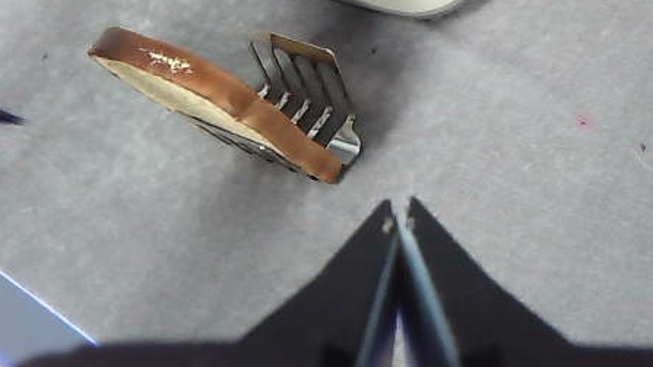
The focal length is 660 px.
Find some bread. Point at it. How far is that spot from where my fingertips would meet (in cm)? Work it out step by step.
Where the fingertips would meet: pixel (405, 246), depth ≈ 12.3 cm
Bread: pixel (181, 82), depth ≈ 30.0 cm
Forward = object depth − fingertip depth = 30.0 − 12.3 = 17.7 cm
Right of the fingertips ≈ -10.0 cm
Down from the fingertips ≈ -3.2 cm
Straight-line distance = √(forward² + right² + down²) = √(17.7² + (-10.0)² + (-3.2)²) = 20.6 cm
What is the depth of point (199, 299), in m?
0.406
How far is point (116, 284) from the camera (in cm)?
42.6
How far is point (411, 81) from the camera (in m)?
0.451
